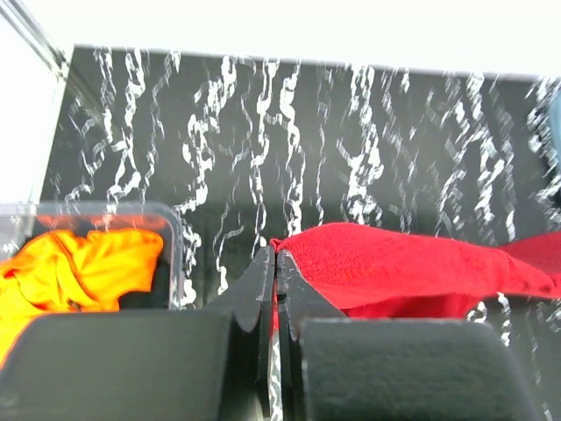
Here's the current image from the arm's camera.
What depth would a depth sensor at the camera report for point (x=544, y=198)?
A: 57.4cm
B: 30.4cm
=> A
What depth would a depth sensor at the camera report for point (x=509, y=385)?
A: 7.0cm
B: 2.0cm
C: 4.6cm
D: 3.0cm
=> D
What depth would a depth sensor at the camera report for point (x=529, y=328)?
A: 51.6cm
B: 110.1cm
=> A
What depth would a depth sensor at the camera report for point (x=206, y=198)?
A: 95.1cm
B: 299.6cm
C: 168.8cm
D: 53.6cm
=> D
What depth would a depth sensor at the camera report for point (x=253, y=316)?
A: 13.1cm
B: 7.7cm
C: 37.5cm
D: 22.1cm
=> B
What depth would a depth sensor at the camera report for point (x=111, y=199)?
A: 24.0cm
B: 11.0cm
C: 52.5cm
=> C
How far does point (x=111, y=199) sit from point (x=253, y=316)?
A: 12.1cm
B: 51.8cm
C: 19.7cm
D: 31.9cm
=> B
